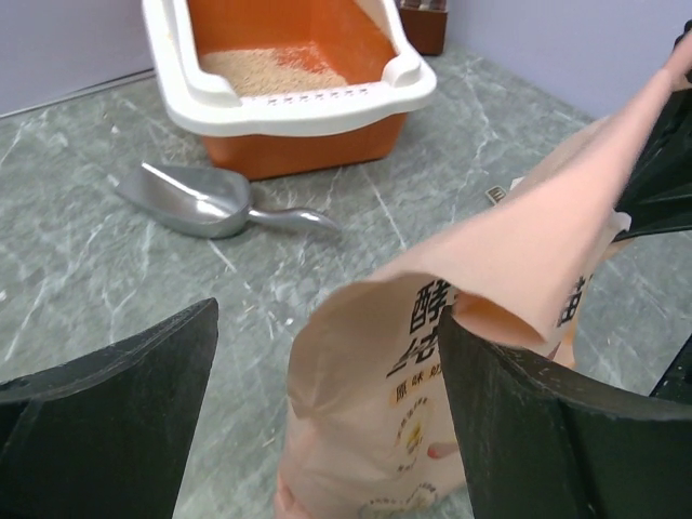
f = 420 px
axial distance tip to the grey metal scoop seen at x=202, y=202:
0.25 m
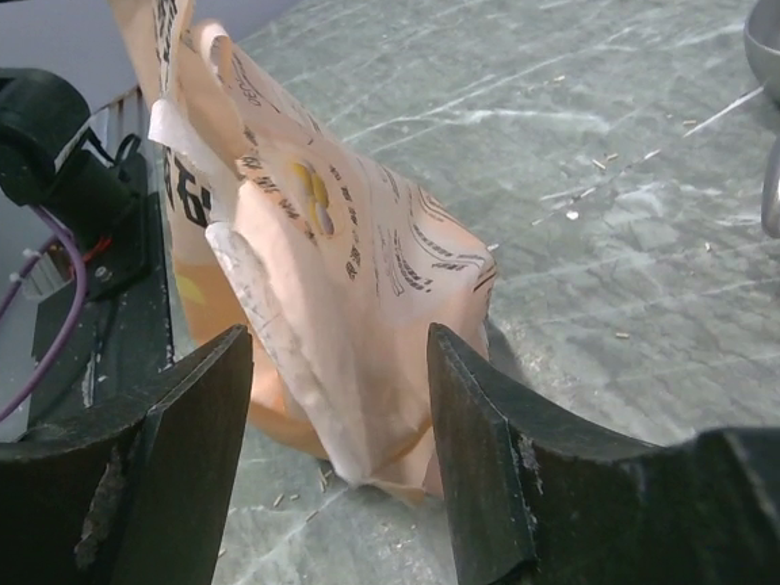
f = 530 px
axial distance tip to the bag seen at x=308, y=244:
0.02 m
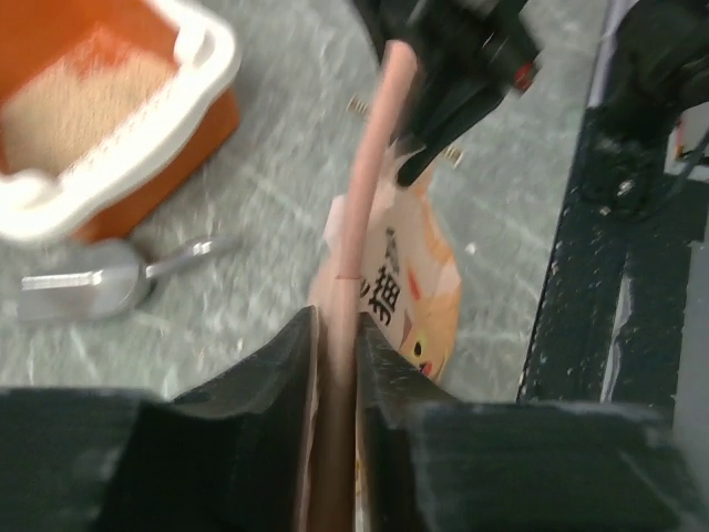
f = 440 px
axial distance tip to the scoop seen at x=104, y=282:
0.20 m
